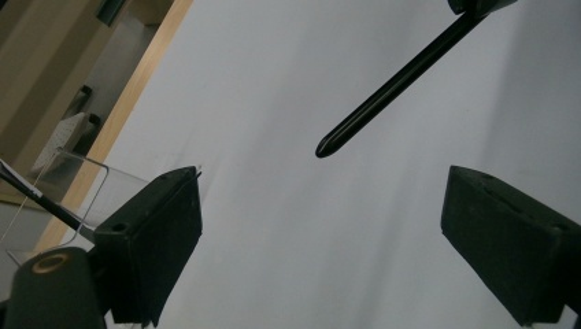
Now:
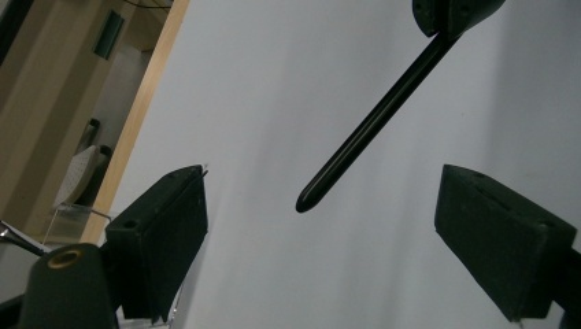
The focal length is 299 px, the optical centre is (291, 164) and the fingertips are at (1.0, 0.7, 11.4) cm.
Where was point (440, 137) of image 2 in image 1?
[440, 136]
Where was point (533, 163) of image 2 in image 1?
[528, 164]
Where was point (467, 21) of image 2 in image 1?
[495, 2]
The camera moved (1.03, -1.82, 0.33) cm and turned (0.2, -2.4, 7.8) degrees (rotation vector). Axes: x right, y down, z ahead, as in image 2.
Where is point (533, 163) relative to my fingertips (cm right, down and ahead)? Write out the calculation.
Match in image 1: (528, 164)
Lens distortion: small
Corrected for the turn = (528, 164) rotated by (-0.2, 2.4, -7.8) degrees = (547, 131)
Parallax in y = 131 − 163 = -32 px
Pixels from centre = 131 − 164 = -33 px
Depth = (focal length × move down − pixels from centre × move ahead) / parallax = (299 × (-1.82) − (-33) × 0.33) / (-32) = (-544.18 − (-10.89)) / (-32) = -533.29 / (-32) = 16.7 cm
Right of the camera ≈ 13.7 cm
Down from the camera ≈ 0.0 cm
Offset = (right, down, depth) − fingertips = (13.7, 0.0, 16.7) − (1.0, 0.7, 11.4) = (12.7, -0.7, 5.3) cm
Would the fingertips close on that exact spot? no
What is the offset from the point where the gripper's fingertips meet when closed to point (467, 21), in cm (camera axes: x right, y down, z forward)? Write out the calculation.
Match in image 1: (495, 2)
Lens distortion: small
Corrected for the turn = (495, 2) rotated by (-0.2, 2.4, -7.8) degrees = (489, -29)
Parallax in y = -29 − 21 = -50 px
Pixels from centre = -29 − 164 = -193 px
Depth = (focal length × move down − pixels from centre × move ahead) / parallax = (299 × (-1.82) − (-193) × 0.33) / (-50) = (-544.18 − (-63.69)) / (-50) = -480.49 / (-50) = 9.6 cm
Right of the camera ≈ 5.8 cm
Down from the camera ≈ -4.7 cm
Offset = (right, down, depth) − fingertips = (5.8, -4.7, 9.6) − (1.0, 0.7, 11.4) = (4.8, -5.4, -1.8) cm
Would the fingertips close on that exact spot? no
